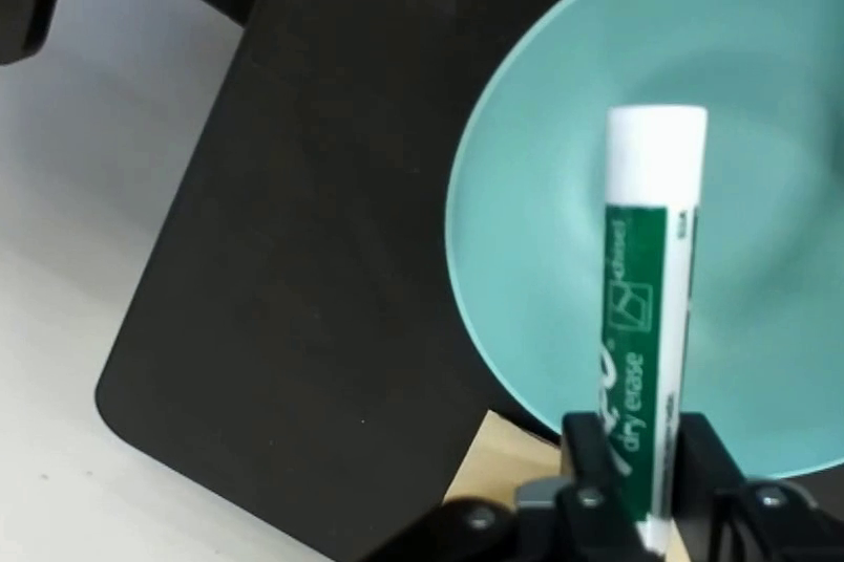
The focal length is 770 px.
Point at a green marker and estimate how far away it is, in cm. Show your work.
Pixel: (657, 132)
Edges: (601, 326), (686, 330)
Apparent size = √((686 - 601)² + (330 - 326)²) = 85 px
Physical size ≈ 1.6 cm
Depth = focal length × physical size / apparent size = 770 × 1.6 / 85 = 14.5 cm
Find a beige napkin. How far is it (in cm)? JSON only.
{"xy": [508, 459], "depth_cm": 36.4}
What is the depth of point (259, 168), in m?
0.314
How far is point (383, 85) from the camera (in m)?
0.287
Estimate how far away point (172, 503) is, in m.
0.517
